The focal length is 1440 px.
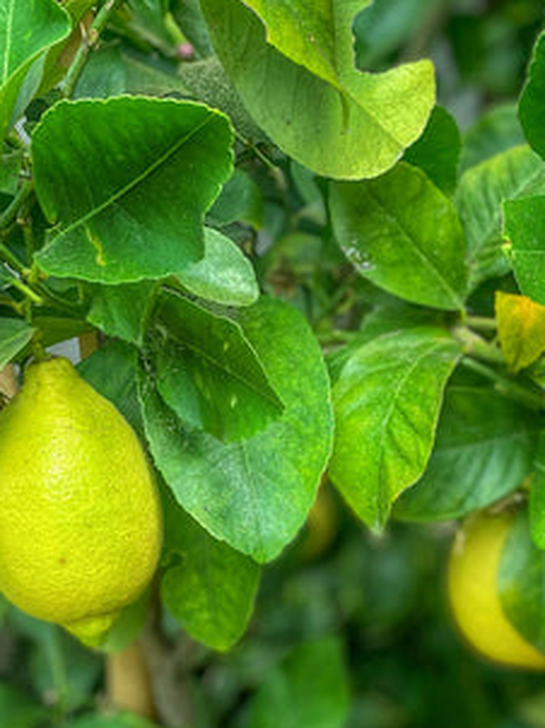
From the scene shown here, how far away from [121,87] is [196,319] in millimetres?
123

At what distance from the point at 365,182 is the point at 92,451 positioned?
0.14 m

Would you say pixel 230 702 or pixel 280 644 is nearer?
pixel 230 702

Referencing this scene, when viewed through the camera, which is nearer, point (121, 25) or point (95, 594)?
point (95, 594)

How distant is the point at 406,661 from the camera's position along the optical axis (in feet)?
3.44

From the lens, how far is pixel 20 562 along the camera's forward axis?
43cm

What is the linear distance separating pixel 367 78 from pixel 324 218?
0.53 feet

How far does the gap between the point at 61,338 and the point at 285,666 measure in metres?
0.32

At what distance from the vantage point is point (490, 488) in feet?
1.69

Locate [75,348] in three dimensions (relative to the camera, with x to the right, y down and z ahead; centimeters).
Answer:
(-7, 0, 49)

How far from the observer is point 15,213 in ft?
1.41

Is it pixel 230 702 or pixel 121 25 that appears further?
pixel 230 702

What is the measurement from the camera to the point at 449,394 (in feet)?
1.73

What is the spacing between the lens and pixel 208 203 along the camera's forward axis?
39cm

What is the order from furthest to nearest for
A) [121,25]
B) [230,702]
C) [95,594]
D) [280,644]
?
1. [280,644]
2. [230,702]
3. [121,25]
4. [95,594]

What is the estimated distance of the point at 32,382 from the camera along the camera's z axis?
446 millimetres

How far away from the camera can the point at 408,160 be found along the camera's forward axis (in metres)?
0.51

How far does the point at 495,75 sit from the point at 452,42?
5 centimetres

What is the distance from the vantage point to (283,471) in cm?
43

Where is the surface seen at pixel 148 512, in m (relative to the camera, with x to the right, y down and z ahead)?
(-0.04, 0.05, 0.45)

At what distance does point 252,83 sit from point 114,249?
0.08 m

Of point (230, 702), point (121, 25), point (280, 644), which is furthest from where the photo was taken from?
point (280, 644)

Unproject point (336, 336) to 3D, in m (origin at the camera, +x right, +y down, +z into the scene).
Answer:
(0.02, -0.01, 0.55)
